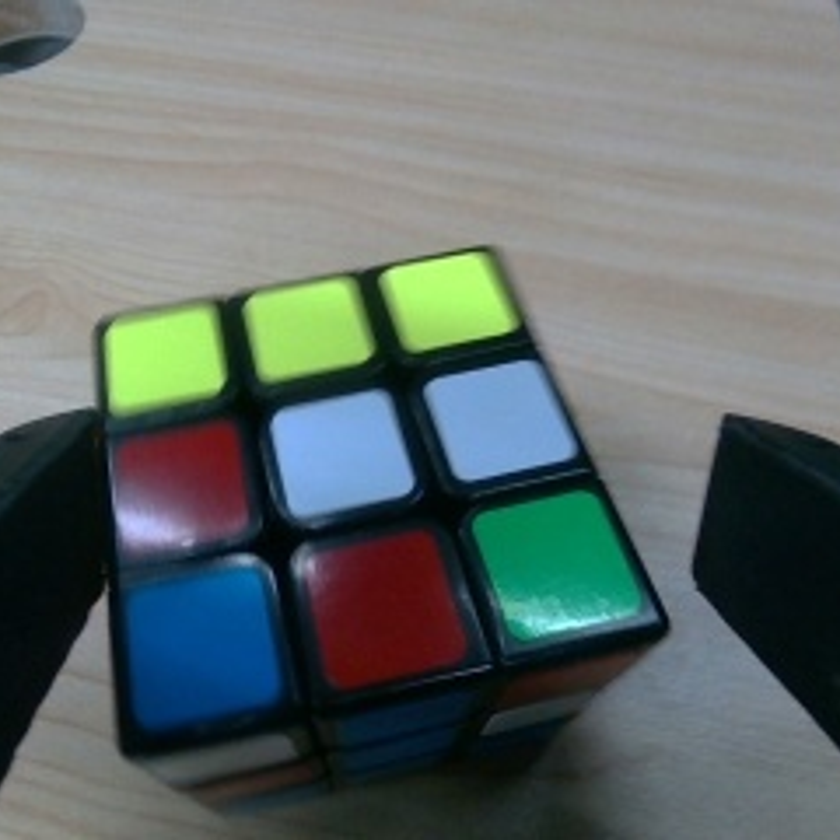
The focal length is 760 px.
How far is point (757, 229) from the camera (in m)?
0.18
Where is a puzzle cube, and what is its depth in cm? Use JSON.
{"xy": [372, 526], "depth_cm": 7.8}
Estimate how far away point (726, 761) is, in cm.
11.8
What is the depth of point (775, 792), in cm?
11.6
